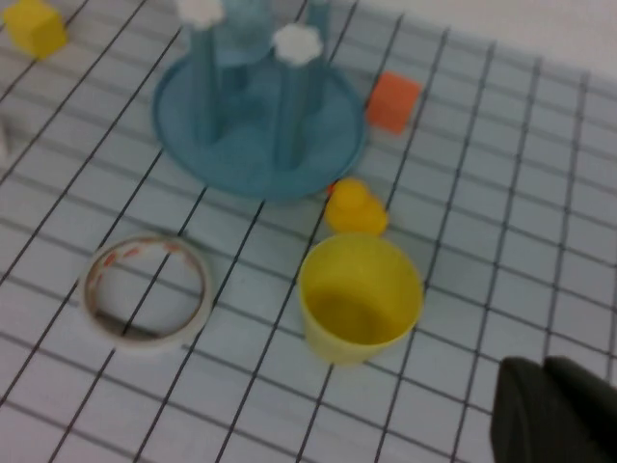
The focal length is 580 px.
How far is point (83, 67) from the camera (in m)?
0.536
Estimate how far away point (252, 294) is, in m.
0.447
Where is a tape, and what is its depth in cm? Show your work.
Location: (138, 341)
Edges: (82, 311), (210, 277)
Apparent span = √((210 - 82)² + (311 - 277)²) = 132 px
Actual span ≈ 9.1 cm
Distance = focal length × actual span / apparent span = 580 × 9.1 / 132 = 40.0 cm
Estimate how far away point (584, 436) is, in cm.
8.3
